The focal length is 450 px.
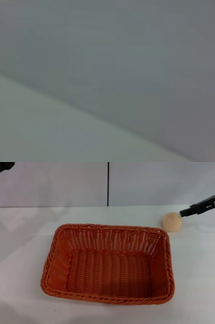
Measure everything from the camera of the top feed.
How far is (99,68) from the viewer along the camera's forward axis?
0.838 feet

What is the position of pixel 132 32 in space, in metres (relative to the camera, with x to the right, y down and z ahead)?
(0.012, -0.023, 0.213)

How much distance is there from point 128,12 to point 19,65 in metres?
0.130

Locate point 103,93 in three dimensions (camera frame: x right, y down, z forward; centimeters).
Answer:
(-0.2, 0.7, 27.7)

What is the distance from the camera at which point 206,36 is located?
19.1 centimetres

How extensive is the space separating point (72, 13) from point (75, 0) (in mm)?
12

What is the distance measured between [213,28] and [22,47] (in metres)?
0.139

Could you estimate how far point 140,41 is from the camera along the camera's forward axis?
216 millimetres

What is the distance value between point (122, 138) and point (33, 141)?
0.062 m

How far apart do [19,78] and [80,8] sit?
12.9 centimetres

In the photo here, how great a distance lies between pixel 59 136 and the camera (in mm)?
316

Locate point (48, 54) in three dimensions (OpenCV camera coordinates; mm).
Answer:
(-36, -16, 275)

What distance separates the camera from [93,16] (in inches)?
8.61

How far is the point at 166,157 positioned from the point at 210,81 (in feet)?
0.320

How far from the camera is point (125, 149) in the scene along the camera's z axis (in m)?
0.304

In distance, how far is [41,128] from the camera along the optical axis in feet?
1.053

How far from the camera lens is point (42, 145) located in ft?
1.027

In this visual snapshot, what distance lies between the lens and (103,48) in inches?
9.36
